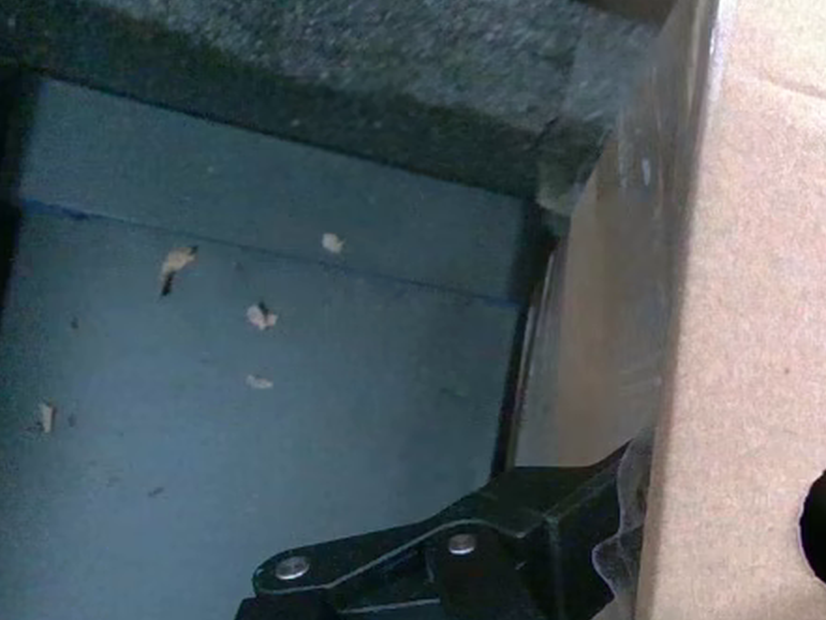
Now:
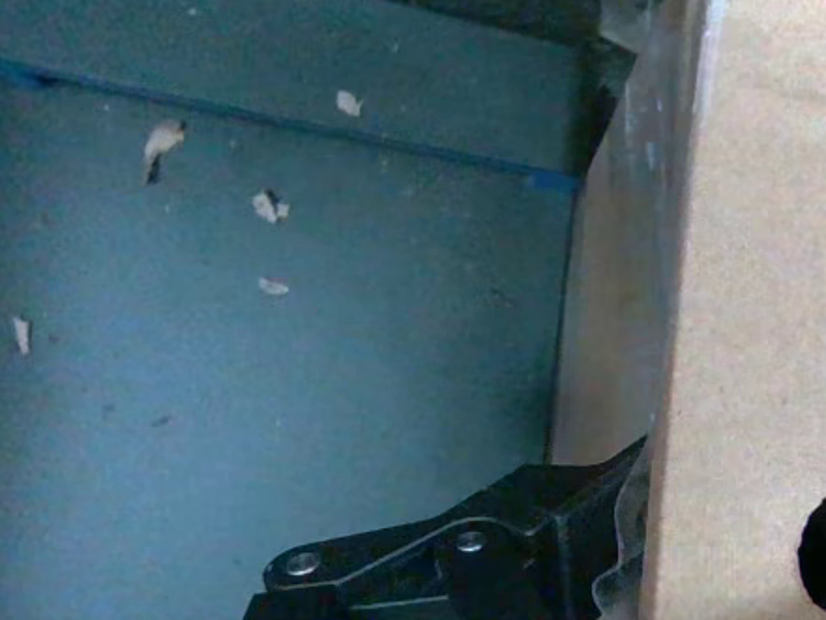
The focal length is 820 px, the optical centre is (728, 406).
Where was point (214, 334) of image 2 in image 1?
[206, 420]
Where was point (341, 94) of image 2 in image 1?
[327, 235]
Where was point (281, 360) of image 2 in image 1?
[261, 443]
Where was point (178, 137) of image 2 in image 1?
[190, 259]
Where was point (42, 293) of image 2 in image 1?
[66, 383]
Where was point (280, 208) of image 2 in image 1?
[269, 318]
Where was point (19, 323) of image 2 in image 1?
[45, 407]
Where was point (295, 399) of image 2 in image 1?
[270, 476]
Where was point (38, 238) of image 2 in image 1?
[67, 340]
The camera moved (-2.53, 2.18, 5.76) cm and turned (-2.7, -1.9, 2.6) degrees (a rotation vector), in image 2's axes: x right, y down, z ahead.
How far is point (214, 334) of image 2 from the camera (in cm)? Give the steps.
Match in image 1: (206, 420)
Lens distortion: small
With the camera's turn undone = (206, 420) rotated by (2.7, 1.9, -2.6) degrees = (244, 404)
Parallax in y = 404 − 334 = 70 px
Pixels from centre = 404 − 406 = -2 px
Depth = (focal length × move down − pixels from centre × move ahead) / parallax = (820 × 2.18 − (-2) × 5.76) / 70 = (1787.6 − (-11.52)) / 70 = 1799.12 / 70 = 25.7 cm
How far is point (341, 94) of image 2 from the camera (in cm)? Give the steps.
Match in image 1: (327, 235)
Lens distortion: small
With the camera's turn undone = (327, 235) rotated by (2.7, 1.9, -2.6) degrees = (348, 215)
Parallax in y = 215 − 94 = 121 px
Pixels from centre = 215 − 406 = -191 px
Depth = (focal length × move down − pixels from centre × move ahead) / parallax = (820 × 2.18 − (-191) × 5.76) / 121 = (1787.6 − (-1100.16)) / 121 = 2887.76 / 121 = 23.9 cm
